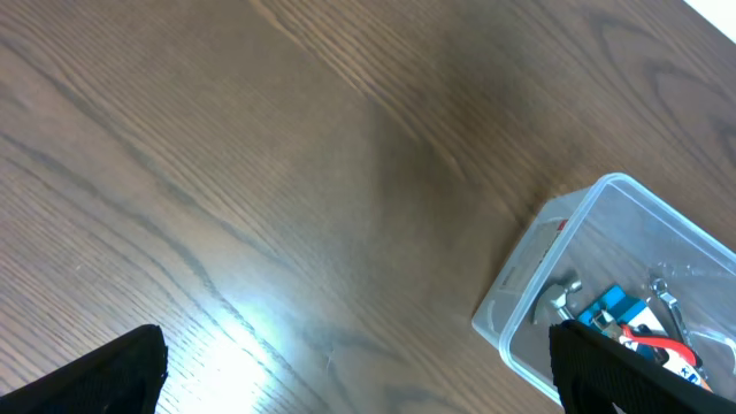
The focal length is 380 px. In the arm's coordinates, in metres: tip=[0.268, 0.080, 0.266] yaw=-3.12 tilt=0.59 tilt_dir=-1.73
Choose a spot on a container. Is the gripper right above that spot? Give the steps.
Container: pixel (606, 234)
Going straight down, the gripper lands at: (334, 274)
Error right in the picture ~ 0.292 m
Error up in the picture ~ 0.045 m
Picture right, in the arm's axes = (cos(yaw), sin(yaw)) = (cos(-3.12), sin(-3.12)) = (-1.000, -0.022)
Picture up, in the arm's axes = (-sin(yaw), cos(yaw)) = (0.022, -1.000)
Move = error right * picture right + error up * picture up = 0.292 * (-1.000, -0.022) + 0.045 * (0.022, -1.000) = (-0.291, -0.051) m
New position = tip + move = (0.268, 0.080) + (-0.291, -0.051) = (-0.023, 0.029) m
Length of the move = sqrt((-0.291)**2 + (-0.051)**2) = 0.295 m
Lined up (within 0.02 m)? 0.295 >= 0.02, so no
